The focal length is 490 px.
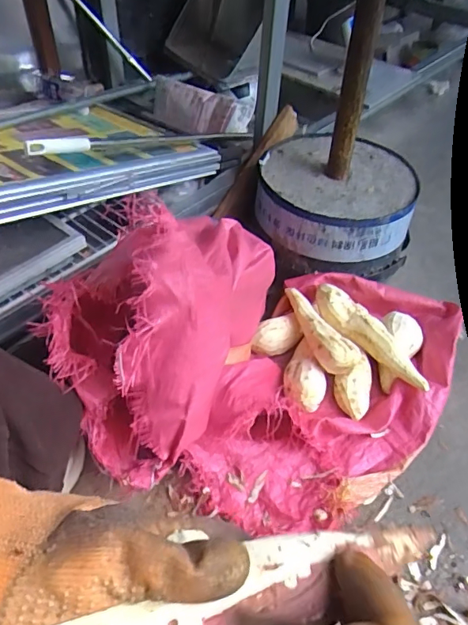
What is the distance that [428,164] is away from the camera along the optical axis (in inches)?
57.14

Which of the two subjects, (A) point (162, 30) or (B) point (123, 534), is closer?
(B) point (123, 534)

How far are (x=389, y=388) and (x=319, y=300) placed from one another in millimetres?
207

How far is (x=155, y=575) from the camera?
23.4 cm

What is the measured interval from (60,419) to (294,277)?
22.49 inches

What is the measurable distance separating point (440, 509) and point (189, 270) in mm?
564

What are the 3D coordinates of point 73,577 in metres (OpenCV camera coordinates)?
(-0.075, 0.123, 0.228)

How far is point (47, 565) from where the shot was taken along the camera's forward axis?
232 mm

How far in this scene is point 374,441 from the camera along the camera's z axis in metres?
0.84

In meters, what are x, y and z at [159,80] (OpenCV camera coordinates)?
(-0.197, -0.613, 1.299)

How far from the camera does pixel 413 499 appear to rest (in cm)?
78.5

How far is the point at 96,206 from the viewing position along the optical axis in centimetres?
103.0

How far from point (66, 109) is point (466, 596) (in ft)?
3.85

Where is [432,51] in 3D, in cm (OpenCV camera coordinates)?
(75.2, -98.8, 186.1)

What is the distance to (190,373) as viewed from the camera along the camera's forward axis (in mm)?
614

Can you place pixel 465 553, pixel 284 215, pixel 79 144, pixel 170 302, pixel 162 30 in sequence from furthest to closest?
pixel 162 30 > pixel 284 215 > pixel 79 144 > pixel 465 553 > pixel 170 302

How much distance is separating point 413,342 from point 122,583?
81.2 cm

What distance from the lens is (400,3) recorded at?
7.176ft

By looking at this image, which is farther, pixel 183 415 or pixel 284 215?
pixel 284 215

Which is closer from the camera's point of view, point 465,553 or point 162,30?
point 465,553

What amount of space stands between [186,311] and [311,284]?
1.593 ft

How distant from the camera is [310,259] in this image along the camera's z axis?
3.363 feet

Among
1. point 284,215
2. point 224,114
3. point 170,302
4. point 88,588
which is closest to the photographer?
point 88,588
